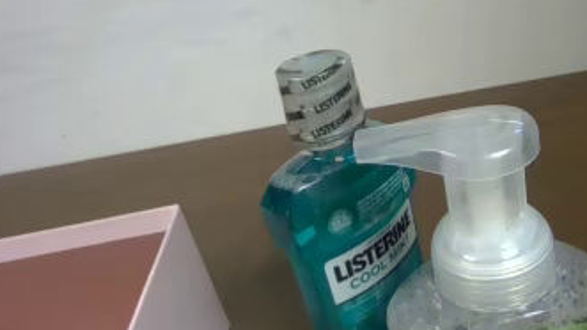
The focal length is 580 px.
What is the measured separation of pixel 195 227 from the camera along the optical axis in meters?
0.498

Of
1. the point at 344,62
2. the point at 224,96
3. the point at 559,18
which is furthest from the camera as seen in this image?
the point at 224,96

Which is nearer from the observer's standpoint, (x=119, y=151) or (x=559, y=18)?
(x=559, y=18)

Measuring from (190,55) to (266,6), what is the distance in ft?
0.318

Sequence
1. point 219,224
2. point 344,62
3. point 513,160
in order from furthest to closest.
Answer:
1. point 219,224
2. point 344,62
3. point 513,160

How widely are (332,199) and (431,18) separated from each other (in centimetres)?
39.2

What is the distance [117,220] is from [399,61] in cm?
35.5

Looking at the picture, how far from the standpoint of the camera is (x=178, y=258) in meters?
0.321

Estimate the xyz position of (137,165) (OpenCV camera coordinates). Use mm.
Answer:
(-159, 1, 640)

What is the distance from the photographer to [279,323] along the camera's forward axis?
1.202ft

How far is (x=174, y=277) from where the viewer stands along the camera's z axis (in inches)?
12.17

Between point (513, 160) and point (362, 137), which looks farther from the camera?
point (362, 137)

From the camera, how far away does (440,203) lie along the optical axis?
433 mm

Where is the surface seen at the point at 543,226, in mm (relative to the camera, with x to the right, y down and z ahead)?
(83, 20, 181)

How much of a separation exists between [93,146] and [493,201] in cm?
58.7

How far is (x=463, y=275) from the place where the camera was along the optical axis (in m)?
0.181

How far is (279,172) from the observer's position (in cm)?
24.6

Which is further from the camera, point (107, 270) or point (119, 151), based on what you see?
point (119, 151)

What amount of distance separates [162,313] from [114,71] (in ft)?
1.336

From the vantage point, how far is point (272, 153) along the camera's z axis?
23.04 inches

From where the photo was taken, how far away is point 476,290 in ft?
0.593

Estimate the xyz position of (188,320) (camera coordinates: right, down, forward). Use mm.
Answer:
(-53, 82, 316)
